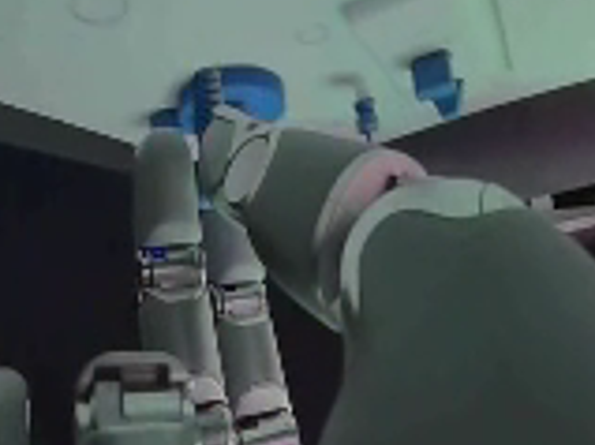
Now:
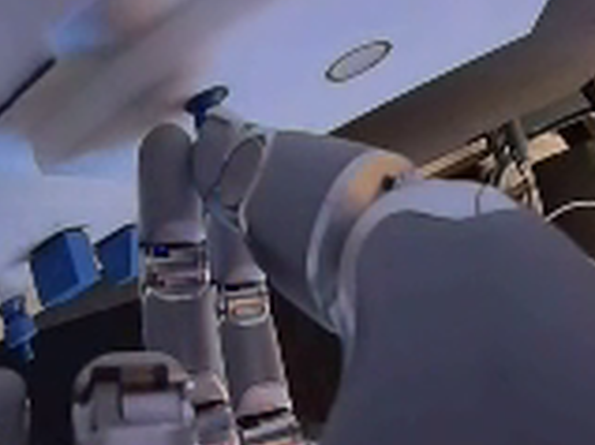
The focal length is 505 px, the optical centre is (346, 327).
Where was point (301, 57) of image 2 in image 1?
out of view
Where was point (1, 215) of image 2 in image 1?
[441, 2]
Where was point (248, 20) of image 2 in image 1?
out of view
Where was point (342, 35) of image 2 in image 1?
out of view
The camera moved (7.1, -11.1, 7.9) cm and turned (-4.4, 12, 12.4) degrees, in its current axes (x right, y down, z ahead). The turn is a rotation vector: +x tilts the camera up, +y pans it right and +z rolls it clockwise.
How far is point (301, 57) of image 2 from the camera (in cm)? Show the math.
Same point in image 1: out of view, so can't triangulate
Depth ≈ 13.0 cm
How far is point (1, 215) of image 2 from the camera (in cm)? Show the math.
Same point in image 1: (441, 2)
Lens distortion: too large to triangulate
Depth ≈ 12.4 cm
